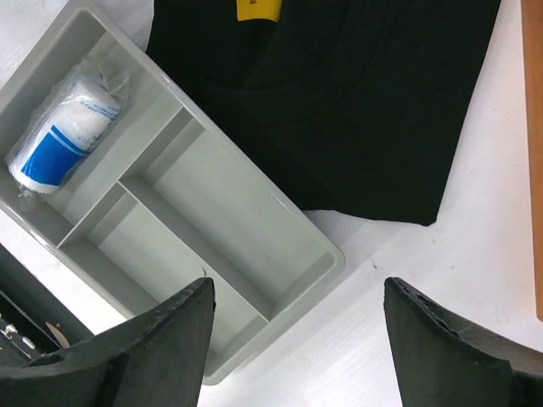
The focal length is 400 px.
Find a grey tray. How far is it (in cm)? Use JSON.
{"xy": [166, 207], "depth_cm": 28.7}
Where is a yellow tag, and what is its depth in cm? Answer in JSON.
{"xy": [246, 11], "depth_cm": 24.5}
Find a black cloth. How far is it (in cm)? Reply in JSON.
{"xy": [343, 96], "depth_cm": 25.7}
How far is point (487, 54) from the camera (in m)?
0.29
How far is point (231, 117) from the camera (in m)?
0.27
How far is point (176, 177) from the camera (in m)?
0.29
